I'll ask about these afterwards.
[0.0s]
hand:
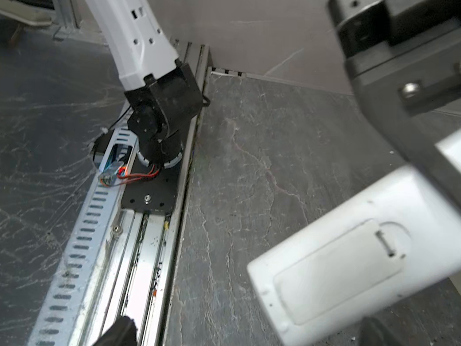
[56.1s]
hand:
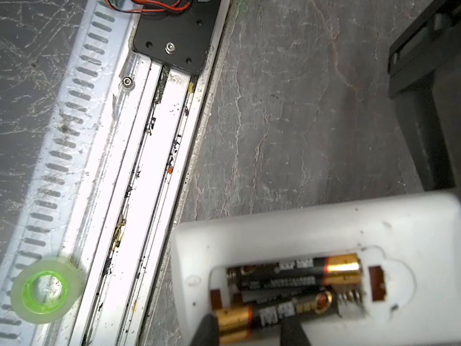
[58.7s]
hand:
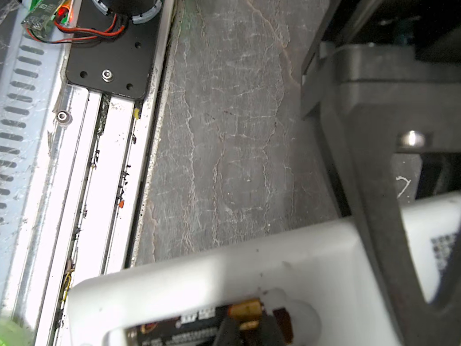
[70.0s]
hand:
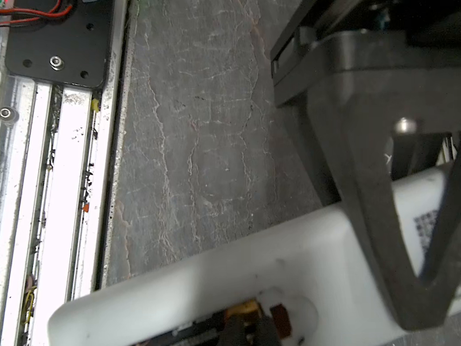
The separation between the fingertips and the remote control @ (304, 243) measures three centimetres.
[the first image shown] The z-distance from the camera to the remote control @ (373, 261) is fourteen centimetres.
